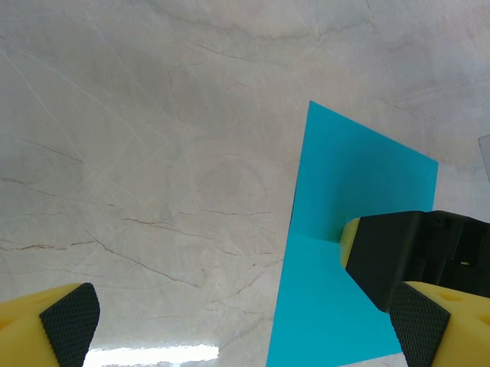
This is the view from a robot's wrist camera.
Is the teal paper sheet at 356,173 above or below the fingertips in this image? The teal paper sheet at 356,173 appears above the fingertips in the image.
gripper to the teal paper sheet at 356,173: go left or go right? Should be right.
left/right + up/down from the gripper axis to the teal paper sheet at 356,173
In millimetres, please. Move the gripper 91 mm to the right and 24 mm down.
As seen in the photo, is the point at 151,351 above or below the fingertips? In the photo, the point at 151,351 is below the fingertips.
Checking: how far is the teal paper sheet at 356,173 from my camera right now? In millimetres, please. I'd say 236 mm.
